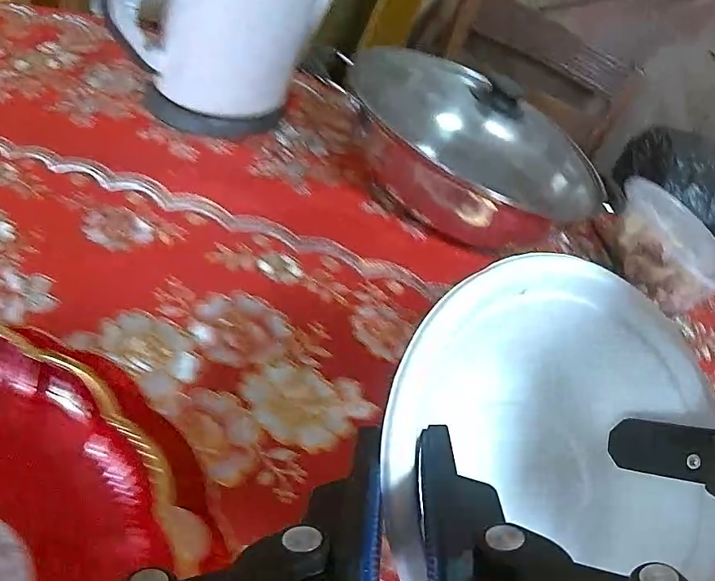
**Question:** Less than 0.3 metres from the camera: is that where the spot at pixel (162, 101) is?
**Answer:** no

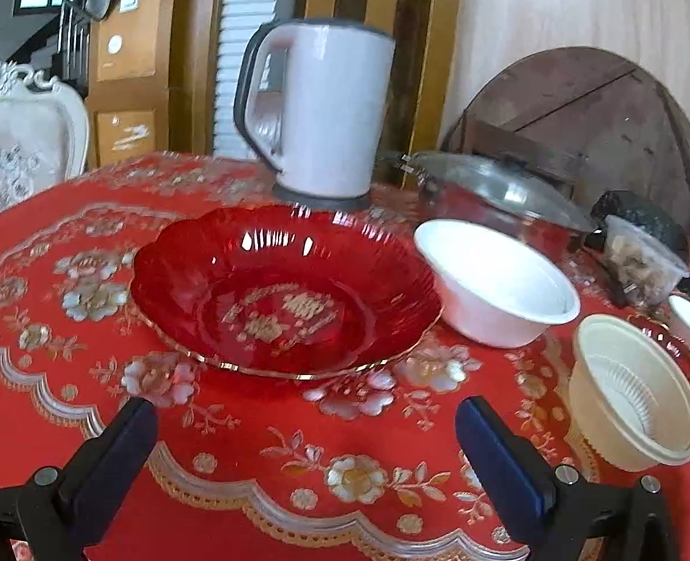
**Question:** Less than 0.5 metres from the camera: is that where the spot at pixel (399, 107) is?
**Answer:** no

